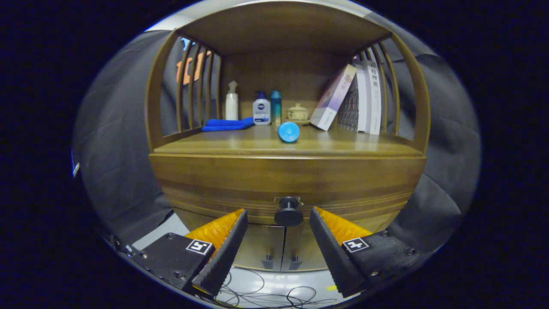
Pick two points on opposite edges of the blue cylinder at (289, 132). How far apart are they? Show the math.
Real size: about 3.2 cm
Opposite edges: (277, 132), (299, 132)
Size in the image = 299 - 277 = 22 px
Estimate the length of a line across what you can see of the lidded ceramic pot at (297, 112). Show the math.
Real size: about 7.1 cm
Opposite edges: (286, 112), (309, 112)
Size in the image = 309 - 286 = 23 px
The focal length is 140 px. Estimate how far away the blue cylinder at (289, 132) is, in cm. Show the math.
Depth = focal length * real size / size in the image = 140 * 3.2 / 22 = 20.4 cm
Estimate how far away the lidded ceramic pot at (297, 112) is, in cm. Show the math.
Depth = focal length * real size / size in the image = 140 * 7.1 / 23 = 43.2 cm
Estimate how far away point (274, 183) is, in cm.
17.3
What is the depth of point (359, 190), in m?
0.170
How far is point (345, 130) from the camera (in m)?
0.353
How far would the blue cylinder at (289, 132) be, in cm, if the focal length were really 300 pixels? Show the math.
Depth = focal length * real size / size in the image = 300 * 3.2 / 22 = 43.6 cm
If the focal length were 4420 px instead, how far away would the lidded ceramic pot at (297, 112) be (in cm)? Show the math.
Depth = focal length * real size / size in the image = 4420 * 7.1 / 23 = 1364.4 cm
